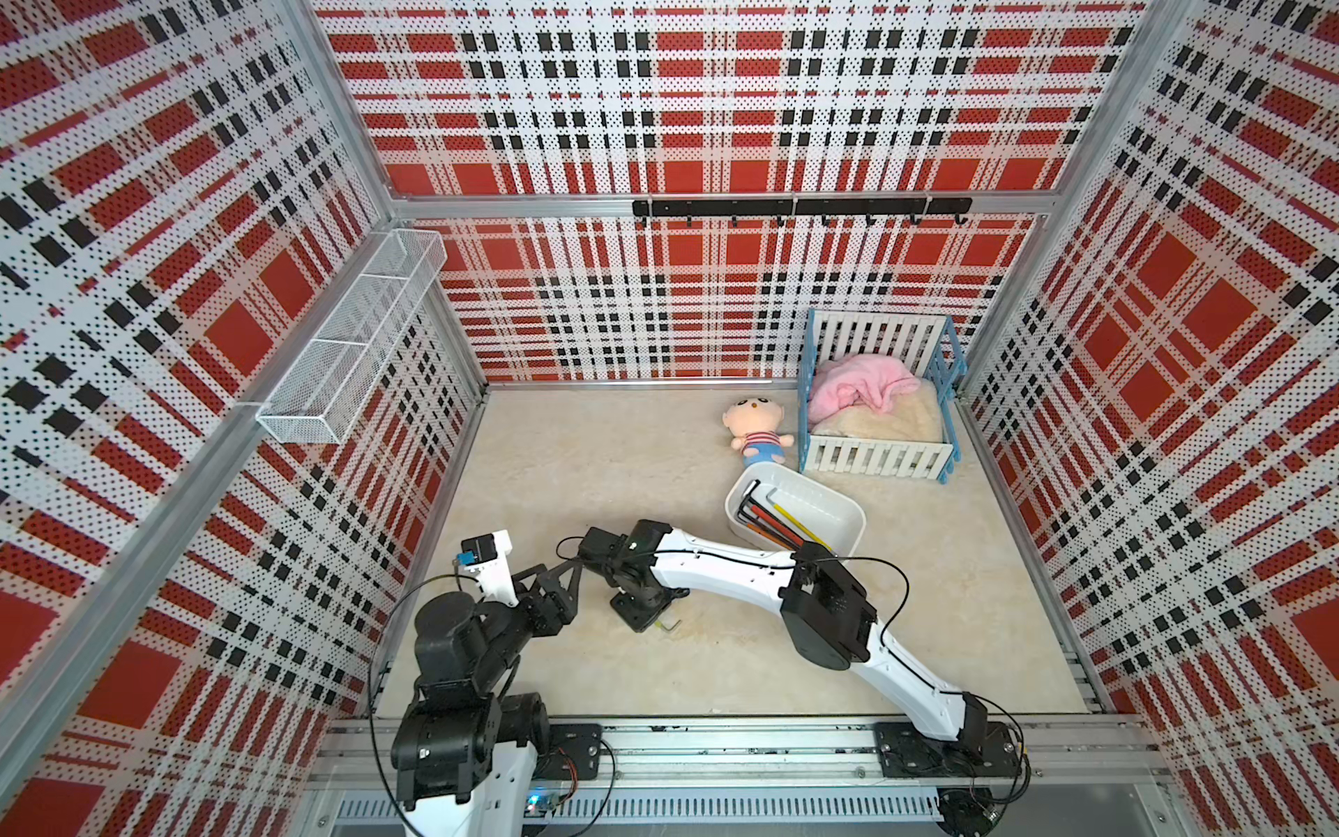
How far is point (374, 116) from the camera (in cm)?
81.7
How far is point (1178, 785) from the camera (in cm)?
72.1
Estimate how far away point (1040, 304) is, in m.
1.000
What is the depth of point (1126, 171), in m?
0.800
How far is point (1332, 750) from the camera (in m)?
0.545
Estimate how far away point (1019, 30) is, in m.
0.737
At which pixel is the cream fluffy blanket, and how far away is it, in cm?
(917, 417), 105.9 cm
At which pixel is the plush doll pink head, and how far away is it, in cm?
(755, 423), 106.1 cm
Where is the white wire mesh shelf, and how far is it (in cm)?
(317, 400), 69.5 cm
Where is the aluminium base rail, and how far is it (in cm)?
(602, 779), 73.8 cm
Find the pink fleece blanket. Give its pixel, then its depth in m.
(841, 379), 1.008 m
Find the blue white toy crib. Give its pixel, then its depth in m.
(877, 391), 1.015 m
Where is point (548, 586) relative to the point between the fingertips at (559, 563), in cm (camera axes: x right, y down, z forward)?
1.1, 0.5, -9.0
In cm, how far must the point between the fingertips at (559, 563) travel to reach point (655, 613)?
18.3
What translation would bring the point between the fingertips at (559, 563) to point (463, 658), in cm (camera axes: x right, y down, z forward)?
-4.1, 4.3, -19.8
